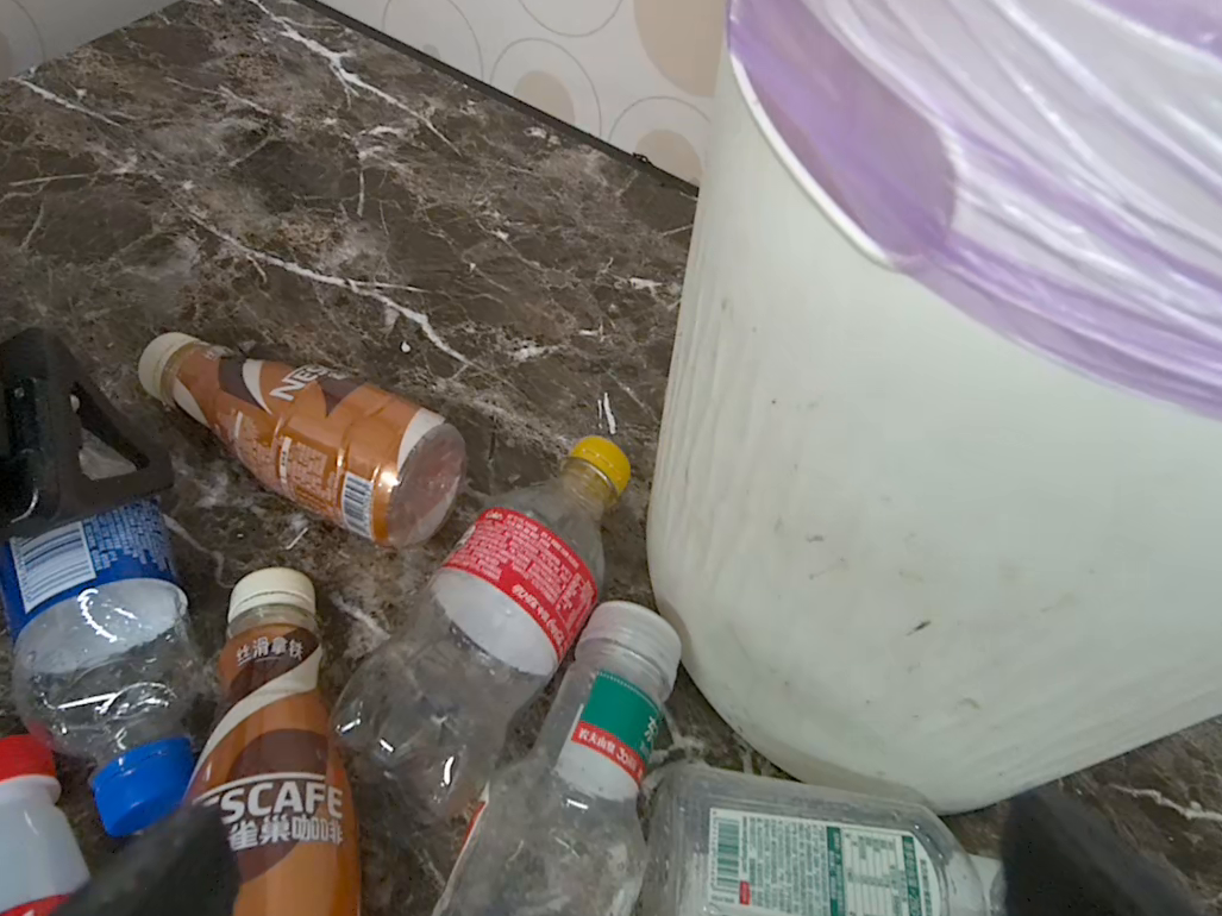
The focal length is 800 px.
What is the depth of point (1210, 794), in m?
0.35
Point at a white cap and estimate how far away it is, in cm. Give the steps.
Pixel: (631, 625)
Opposite edges: (594, 610), (678, 668)
Size in pixels = √((678 − 594)² + (668 − 610)²) = 102 px
Actual size ≈ 3.9 cm
Depth = focal length × actual size ÷ size in pixels = 800 × 3.9 ÷ 102 = 30.6 cm
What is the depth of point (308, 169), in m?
0.53
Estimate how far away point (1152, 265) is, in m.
0.12
